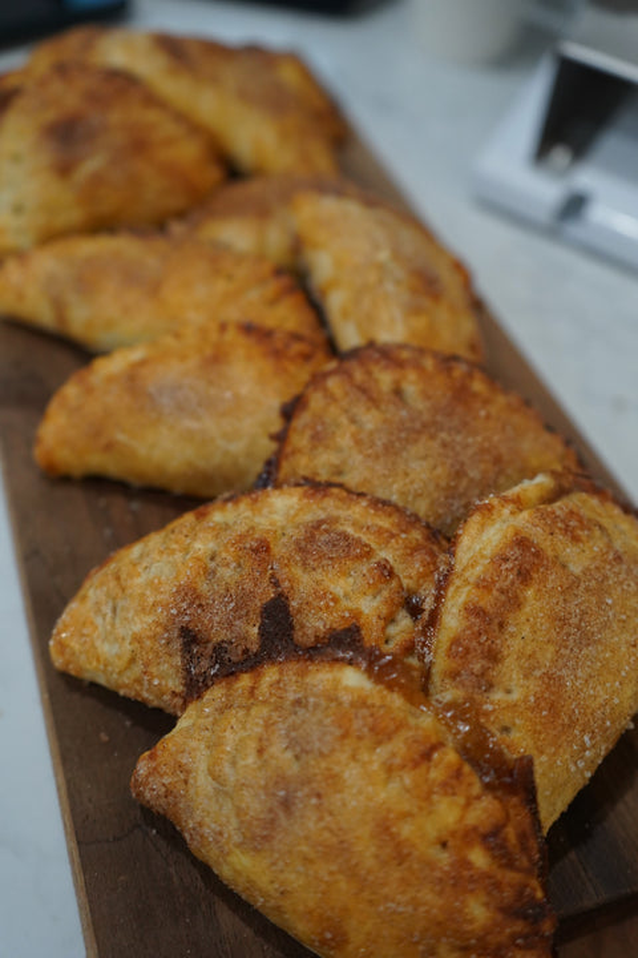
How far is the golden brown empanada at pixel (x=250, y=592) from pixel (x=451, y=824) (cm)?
approx. 9.4 centimeters
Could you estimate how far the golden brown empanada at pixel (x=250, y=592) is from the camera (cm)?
approx. 41.5 centimeters
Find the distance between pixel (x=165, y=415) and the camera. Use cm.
approx. 49.5 centimeters
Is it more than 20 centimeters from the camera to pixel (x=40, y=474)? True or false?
true
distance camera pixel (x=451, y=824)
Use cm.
approx. 36.9 centimeters
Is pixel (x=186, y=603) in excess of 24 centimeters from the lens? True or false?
true
